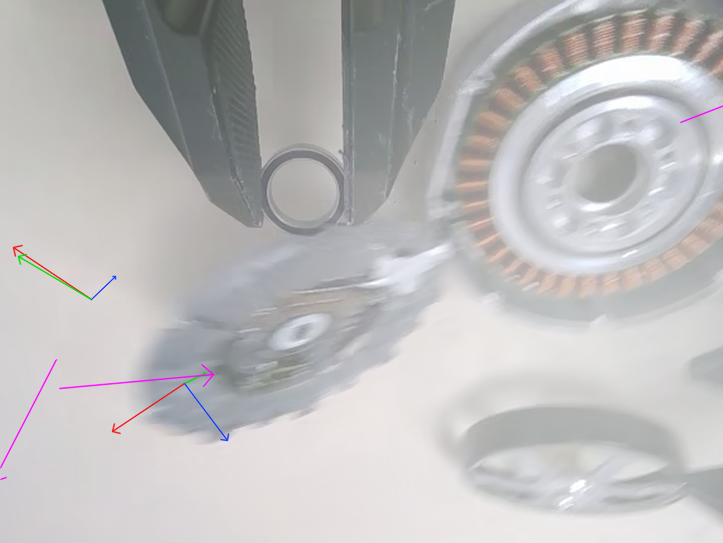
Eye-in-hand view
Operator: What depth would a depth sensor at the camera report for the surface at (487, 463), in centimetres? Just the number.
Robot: 19.9
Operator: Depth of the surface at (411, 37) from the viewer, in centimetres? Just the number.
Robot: 6.1
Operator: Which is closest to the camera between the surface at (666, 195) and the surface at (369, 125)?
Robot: surface at (369, 125)
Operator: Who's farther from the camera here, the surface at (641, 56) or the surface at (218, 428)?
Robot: surface at (218, 428)
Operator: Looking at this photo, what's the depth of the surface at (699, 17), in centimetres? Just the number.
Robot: 10.5
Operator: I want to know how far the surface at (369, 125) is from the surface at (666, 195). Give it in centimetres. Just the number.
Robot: 9.3
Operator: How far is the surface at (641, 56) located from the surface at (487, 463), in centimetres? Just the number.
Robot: 15.4
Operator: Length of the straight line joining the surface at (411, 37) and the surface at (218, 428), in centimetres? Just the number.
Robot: 11.9
